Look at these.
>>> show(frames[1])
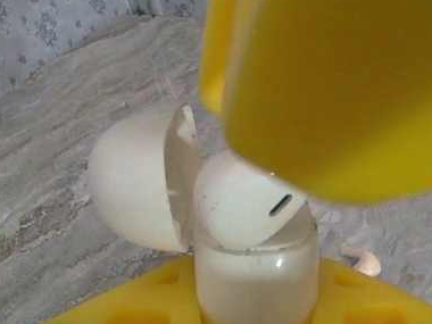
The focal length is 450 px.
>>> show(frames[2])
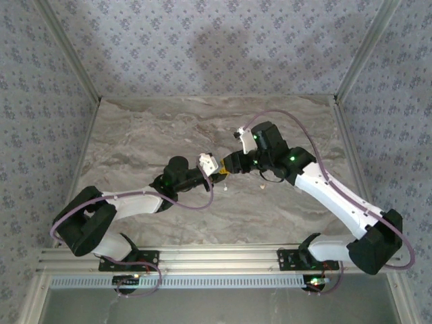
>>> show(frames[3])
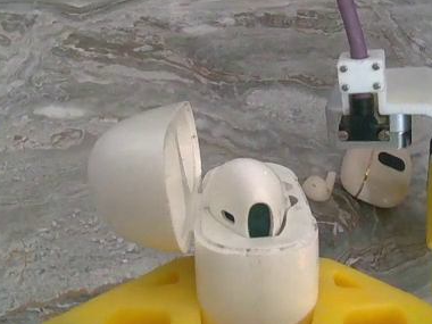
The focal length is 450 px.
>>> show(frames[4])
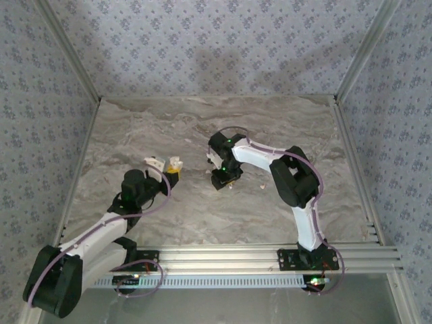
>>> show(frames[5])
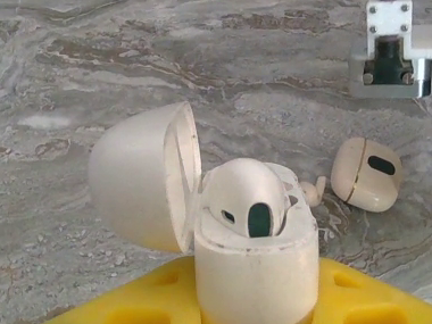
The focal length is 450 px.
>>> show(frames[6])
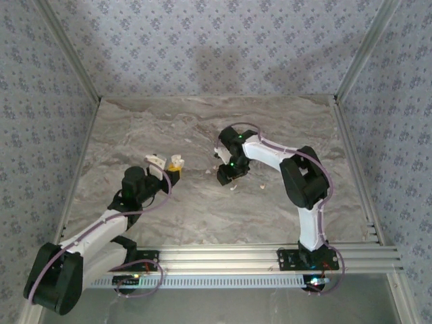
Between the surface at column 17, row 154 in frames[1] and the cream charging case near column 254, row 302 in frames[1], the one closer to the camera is the cream charging case near column 254, row 302 in frames[1].
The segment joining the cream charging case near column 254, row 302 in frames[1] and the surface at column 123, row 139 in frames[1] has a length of 1.2 in.
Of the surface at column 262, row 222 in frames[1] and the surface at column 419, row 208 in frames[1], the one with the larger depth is the surface at column 419, row 208 in frames[1].
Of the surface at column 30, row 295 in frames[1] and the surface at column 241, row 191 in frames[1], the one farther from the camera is the surface at column 30, row 295 in frames[1].
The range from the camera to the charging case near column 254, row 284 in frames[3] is 2.6 in.
